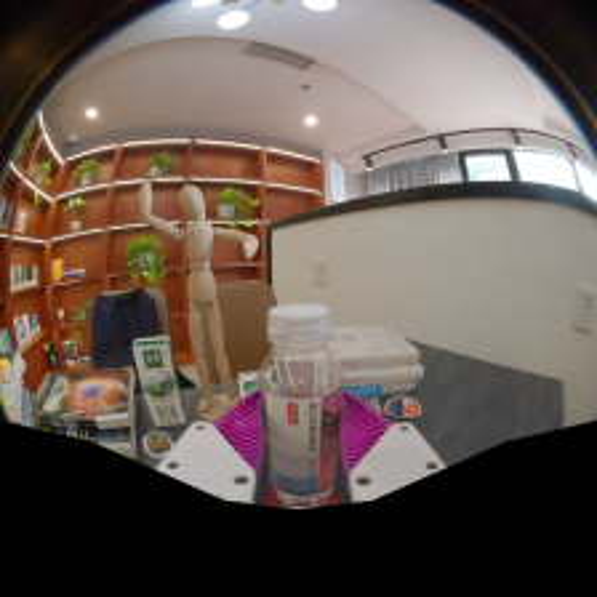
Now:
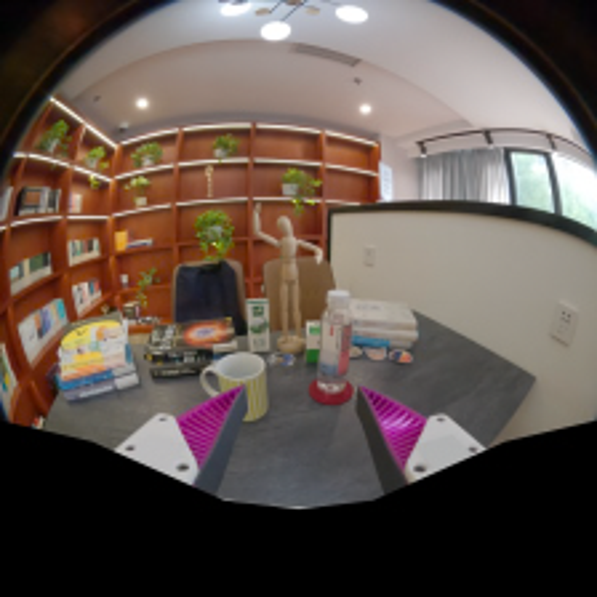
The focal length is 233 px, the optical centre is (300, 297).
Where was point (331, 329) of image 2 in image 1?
[292, 408]
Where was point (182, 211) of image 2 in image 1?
[114, 237]
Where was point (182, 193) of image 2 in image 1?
[115, 215]
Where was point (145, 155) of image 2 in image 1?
[84, 173]
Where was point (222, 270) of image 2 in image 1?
[139, 300]
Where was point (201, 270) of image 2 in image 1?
[117, 301]
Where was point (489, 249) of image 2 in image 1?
[489, 239]
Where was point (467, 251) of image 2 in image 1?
[460, 246]
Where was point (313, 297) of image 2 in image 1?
[254, 329]
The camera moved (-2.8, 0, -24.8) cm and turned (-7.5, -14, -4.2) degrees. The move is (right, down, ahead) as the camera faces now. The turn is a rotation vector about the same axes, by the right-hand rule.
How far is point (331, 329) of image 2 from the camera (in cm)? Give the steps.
Same point in image 1: (292, 408)
Lens distortion: too large to triangulate
Estimated depth ≈ 38.8 cm
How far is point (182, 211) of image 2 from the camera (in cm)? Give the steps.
Same point in image 1: (114, 237)
Lens distortion: too large to triangulate
Estimated depth ≈ 221.0 cm
